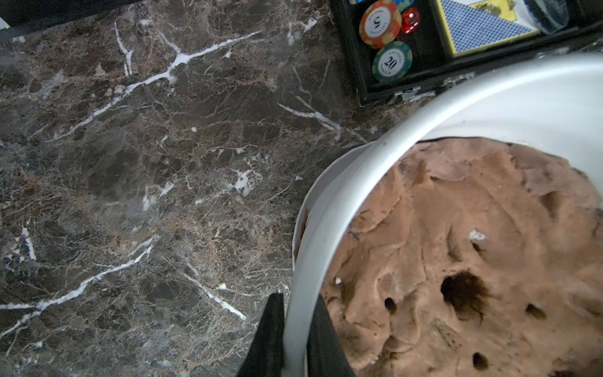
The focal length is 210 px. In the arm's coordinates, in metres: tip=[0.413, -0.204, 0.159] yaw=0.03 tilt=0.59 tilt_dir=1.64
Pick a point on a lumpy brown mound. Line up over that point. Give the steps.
Lumpy brown mound: pixel (518, 317)
Spot straight below the gripper: (296, 302)
Error right in the image ≈ 0.109 m
Error up in the image ≈ -0.011 m
Image right, in the arm's axes = (cos(yaw), sin(yaw)) = (cos(0.03), sin(0.03)) = (1.000, 0.030)
Image up, in the arm's axes = (-sin(yaw), cos(yaw)) = (-0.030, 1.000)
Move = error right × image right + error up × image up = 0.109 × (1.000, 0.030) + (-0.011) × (-0.030, 1.000) = (0.109, -0.008) m
New position = tip + move = (0.413, -0.204) + (0.109, -0.008) = (0.522, -0.212) m
Distance to move = √(0.109² + (-0.008)²) = 0.109 m
Already lined up (within 0.02 m)? 0.109 ≥ 0.02, so no
